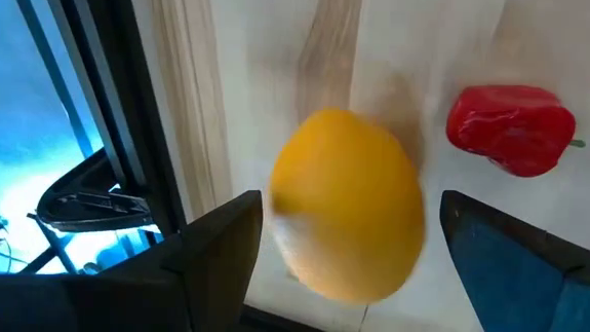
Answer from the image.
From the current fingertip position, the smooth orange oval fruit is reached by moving 0.4 cm left, 1.0 cm up and 1.4 cm back.
